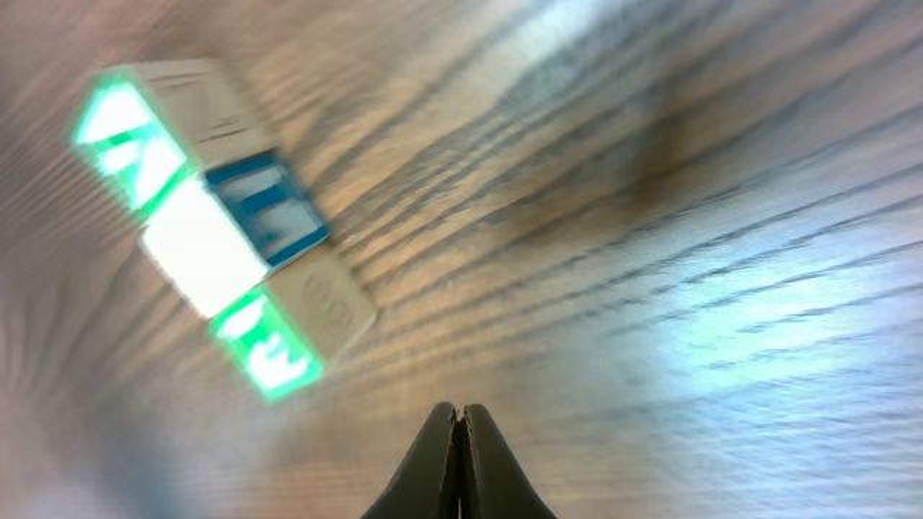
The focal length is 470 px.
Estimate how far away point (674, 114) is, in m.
0.10
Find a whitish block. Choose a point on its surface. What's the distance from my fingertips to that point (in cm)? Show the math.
Where the fingertips would meet: pixel (456, 429), depth: about 9.5 cm
Whitish block: pixel (315, 287), depth: about 13.5 cm
Ahead = object depth - fingertip depth = 13.5 - 9.5 = 4.0 cm
Right of the fingertips: about -4.1 cm
Down from the fingertips: about -2.6 cm
Straight-line distance = sqrt(ahead^2 + right^2 + down^2) = sqrt(4.0^2 + (-4.1)^2 + (-2.6)^2) = 6.3 cm
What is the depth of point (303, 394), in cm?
18.5
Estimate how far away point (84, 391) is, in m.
0.25
